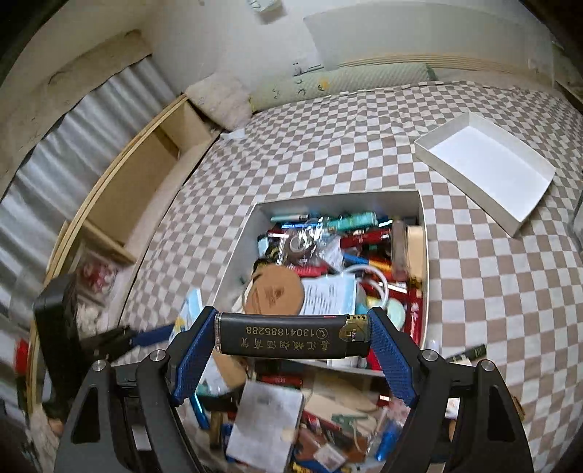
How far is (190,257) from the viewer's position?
23.44 inches

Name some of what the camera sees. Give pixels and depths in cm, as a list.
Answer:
- black lighter (288, 336): 9.7 cm

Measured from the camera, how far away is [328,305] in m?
0.27

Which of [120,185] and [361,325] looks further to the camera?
[120,185]

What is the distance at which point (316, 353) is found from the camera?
9.7 cm

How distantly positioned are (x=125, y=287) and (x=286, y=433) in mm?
691

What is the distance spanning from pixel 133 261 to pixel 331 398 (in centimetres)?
75.2

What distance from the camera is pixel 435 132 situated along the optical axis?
0.44 metres

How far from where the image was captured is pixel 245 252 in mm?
419

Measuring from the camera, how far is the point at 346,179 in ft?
1.74

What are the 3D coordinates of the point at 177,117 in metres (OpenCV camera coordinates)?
(-0.576, -0.657, 0.860)

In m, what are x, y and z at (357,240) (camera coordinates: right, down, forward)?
(0.097, -0.014, 0.335)

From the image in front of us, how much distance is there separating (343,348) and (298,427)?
0.27 meters

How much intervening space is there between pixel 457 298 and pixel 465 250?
0.10m

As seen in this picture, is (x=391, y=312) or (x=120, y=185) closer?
(x=391, y=312)

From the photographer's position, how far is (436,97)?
1.873ft

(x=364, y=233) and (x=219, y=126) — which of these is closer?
(x=364, y=233)

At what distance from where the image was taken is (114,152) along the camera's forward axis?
75.2 centimetres
